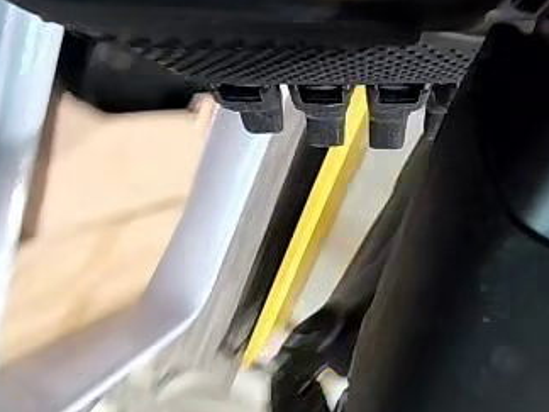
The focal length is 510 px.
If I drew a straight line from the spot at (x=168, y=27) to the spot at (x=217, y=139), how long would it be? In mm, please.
723 mm.
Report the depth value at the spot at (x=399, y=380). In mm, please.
89 mm.
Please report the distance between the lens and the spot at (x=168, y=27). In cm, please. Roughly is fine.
8 cm.
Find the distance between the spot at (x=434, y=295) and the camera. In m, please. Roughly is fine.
0.07 m.
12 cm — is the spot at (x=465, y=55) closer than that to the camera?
Yes.
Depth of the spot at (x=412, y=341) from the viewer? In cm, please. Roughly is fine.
8 cm.
